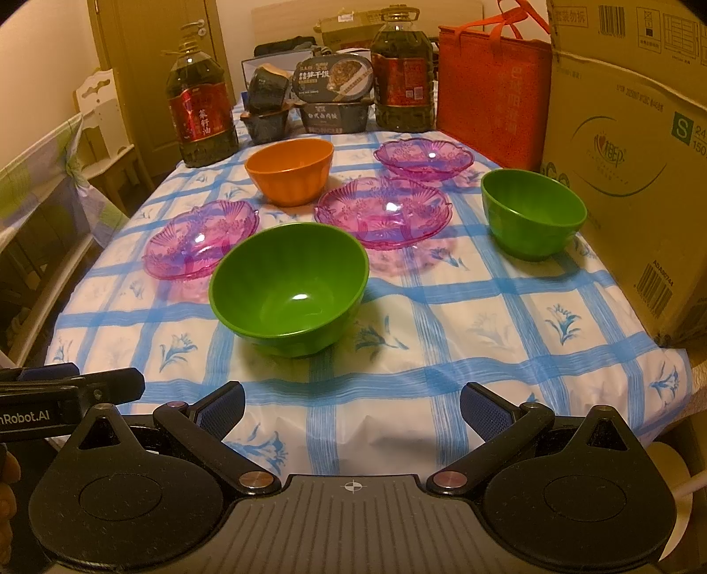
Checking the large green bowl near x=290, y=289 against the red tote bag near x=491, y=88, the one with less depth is the large green bowl.
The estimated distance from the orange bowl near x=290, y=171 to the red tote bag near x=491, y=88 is 43.6 cm.
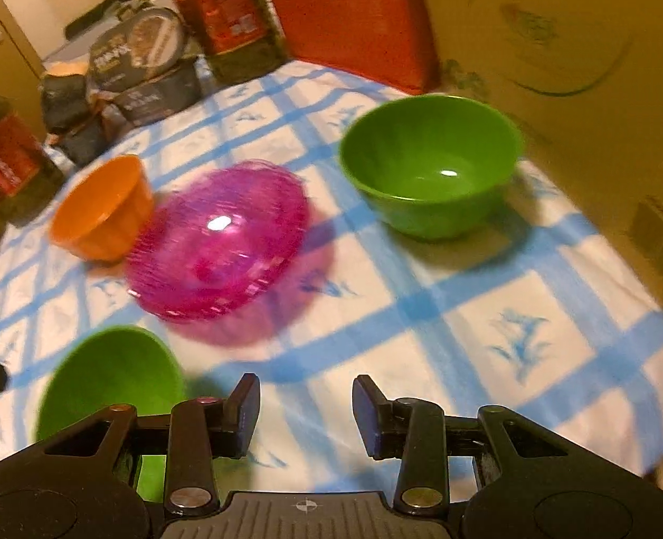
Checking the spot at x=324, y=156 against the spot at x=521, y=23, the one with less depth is the spot at x=521, y=23.
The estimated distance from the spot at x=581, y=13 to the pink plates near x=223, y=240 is 37.7 cm.
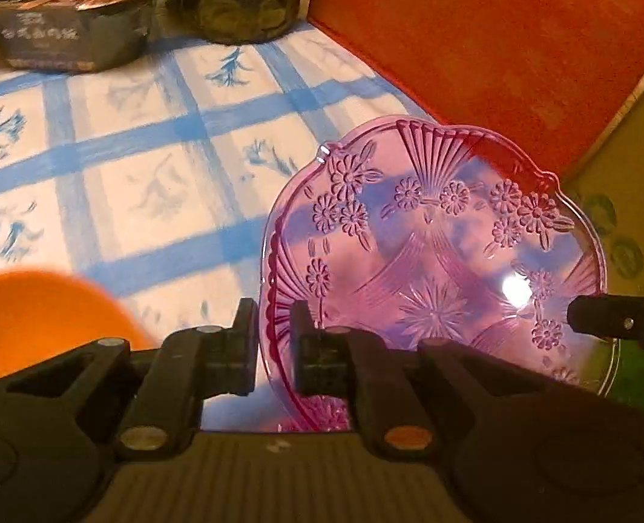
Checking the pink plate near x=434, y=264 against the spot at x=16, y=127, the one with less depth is the pink plate near x=434, y=264.
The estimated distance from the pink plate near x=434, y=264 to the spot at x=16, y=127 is 36.0 cm.
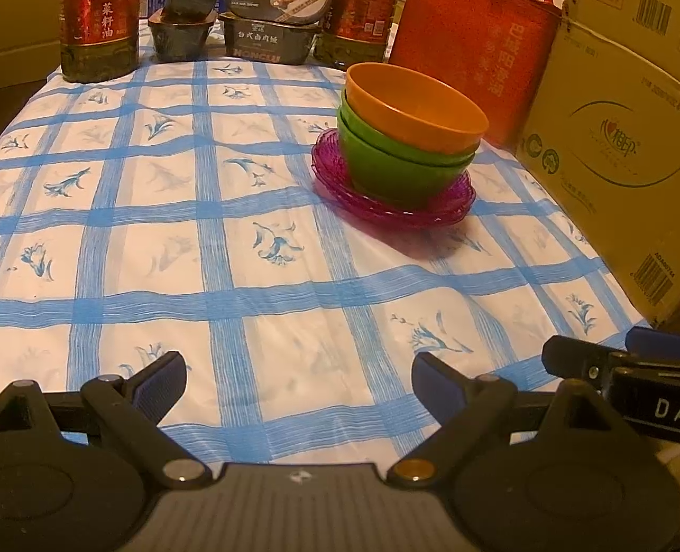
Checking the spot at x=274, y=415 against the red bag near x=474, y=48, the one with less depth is the spot at x=274, y=415.
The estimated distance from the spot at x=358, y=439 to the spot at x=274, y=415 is 6.0 cm.
